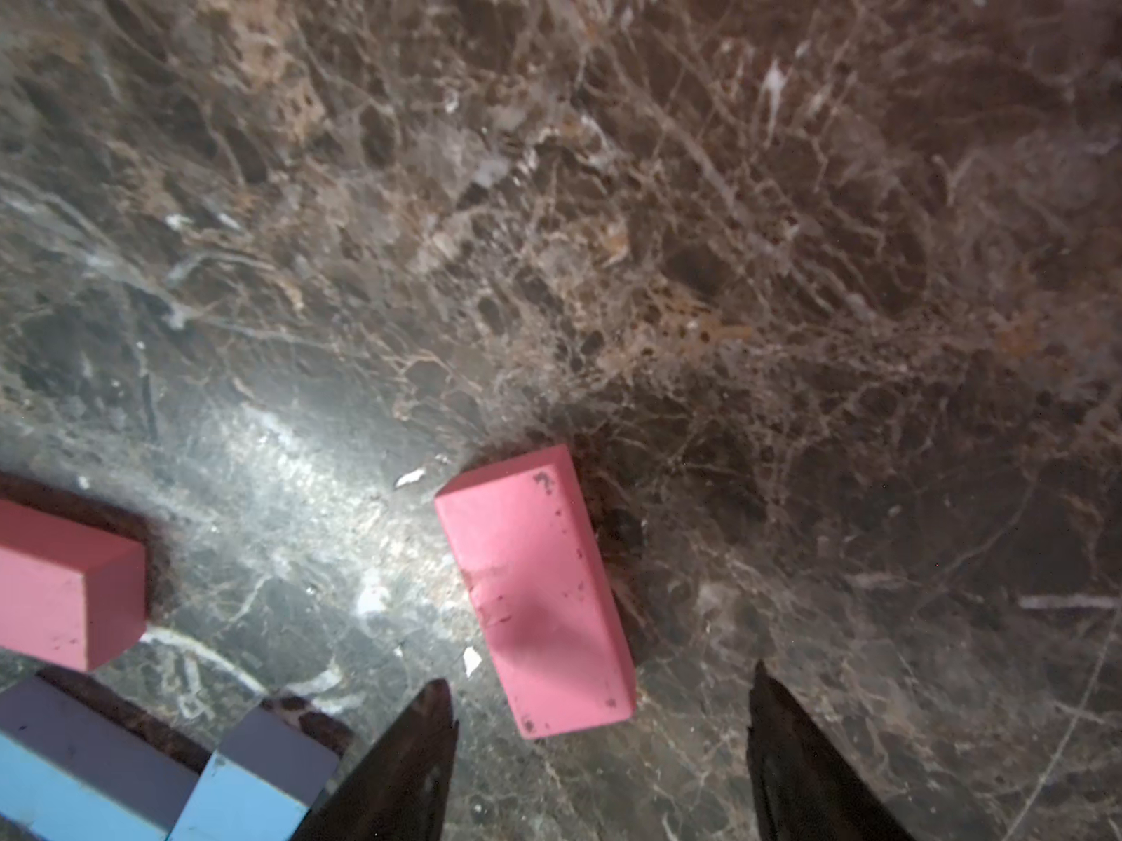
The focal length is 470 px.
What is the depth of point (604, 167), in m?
0.09
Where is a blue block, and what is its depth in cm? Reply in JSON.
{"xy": [45, 763], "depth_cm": 12.9}
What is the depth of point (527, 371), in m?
0.10
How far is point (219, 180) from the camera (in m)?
0.10
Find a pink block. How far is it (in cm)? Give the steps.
Pixel: (512, 509)
Edge pixels: (478, 616), (605, 577)
Apparent span = sqrt((605 - 478)^2 + (616 - 577)^2) = 133 px
Real span ≈ 2.9 cm
Depth = focal length * real span / apparent span = 470 * 2.9 / 133 = 10.2 cm
